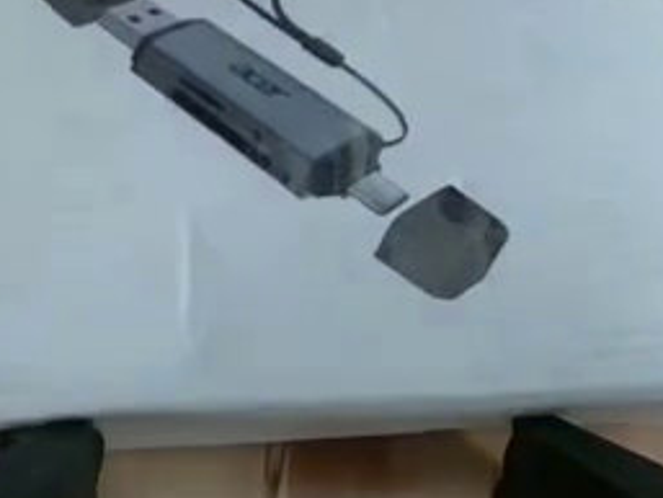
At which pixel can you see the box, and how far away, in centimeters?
[282, 150], 11.3 centimeters

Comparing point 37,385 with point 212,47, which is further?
point 212,47

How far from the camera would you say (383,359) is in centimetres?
10.0

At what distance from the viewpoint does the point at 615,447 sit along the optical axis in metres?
0.094

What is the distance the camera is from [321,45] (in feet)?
0.395

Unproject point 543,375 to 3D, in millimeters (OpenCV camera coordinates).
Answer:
(24, 15, 98)

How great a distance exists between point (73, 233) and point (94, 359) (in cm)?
1.8

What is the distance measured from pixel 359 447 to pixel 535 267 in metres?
0.032

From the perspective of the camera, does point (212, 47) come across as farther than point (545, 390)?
Yes

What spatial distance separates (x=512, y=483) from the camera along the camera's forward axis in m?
0.103

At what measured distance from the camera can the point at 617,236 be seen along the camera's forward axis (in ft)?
0.348

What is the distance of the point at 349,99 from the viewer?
11.6 centimetres

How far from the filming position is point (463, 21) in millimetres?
121

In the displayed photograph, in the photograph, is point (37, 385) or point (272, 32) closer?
point (37, 385)

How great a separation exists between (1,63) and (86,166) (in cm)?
2.4

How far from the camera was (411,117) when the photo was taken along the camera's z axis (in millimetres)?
114

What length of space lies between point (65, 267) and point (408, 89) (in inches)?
2.04

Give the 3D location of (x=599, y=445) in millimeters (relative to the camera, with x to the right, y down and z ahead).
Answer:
(29, 22, 94)
